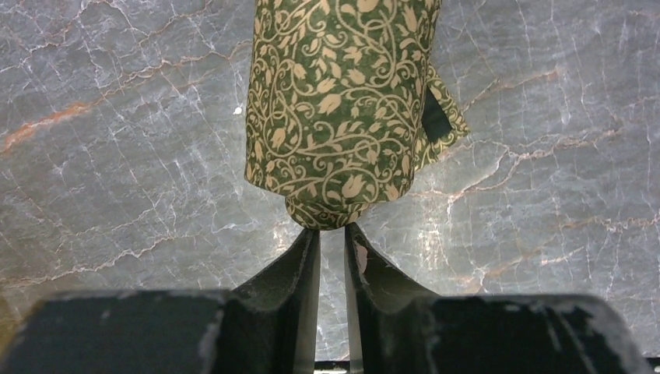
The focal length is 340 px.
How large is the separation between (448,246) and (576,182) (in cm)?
7.5

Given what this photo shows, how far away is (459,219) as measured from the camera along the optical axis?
0.187 metres

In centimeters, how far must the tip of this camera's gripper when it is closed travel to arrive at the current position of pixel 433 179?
6.7

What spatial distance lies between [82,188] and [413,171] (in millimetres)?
182

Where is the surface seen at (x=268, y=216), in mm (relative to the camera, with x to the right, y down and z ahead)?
(-37, 16, 189)

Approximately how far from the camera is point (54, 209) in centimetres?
19.2

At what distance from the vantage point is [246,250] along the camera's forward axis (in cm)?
19.6

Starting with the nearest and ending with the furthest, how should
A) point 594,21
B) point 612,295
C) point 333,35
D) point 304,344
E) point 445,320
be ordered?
point 445,320
point 304,344
point 333,35
point 594,21
point 612,295

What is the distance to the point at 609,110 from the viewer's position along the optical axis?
168mm

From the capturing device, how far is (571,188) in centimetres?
18.0

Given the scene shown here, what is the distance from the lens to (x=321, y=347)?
0.703ft

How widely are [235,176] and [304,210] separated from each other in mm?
75

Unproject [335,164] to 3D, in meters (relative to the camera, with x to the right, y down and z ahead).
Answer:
(0.000, -0.008, 0.110)

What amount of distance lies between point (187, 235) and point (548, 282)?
21.3cm

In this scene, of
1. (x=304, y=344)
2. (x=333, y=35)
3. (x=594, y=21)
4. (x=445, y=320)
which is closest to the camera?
(x=445, y=320)

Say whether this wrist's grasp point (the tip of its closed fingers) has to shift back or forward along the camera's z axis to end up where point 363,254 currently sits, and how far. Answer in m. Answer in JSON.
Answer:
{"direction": "back", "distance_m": 0.046}

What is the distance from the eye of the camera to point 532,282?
19.7 cm

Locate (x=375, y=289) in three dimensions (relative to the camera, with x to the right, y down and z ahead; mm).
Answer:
(9, 23, 76)

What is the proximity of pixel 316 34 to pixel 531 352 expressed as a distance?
0.321 ft

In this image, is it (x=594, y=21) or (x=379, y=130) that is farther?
(x=594, y=21)

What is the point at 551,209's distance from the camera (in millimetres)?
184

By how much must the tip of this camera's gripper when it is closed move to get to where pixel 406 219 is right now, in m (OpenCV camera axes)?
(0.042, -0.001, 0.038)

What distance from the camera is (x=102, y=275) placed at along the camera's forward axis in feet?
0.668

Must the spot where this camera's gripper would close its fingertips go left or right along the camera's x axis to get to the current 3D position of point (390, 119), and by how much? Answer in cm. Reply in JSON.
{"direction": "right", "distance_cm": 2.0}

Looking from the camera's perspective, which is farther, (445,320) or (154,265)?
(154,265)

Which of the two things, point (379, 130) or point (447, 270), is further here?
point (447, 270)

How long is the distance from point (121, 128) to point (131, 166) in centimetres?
2.0
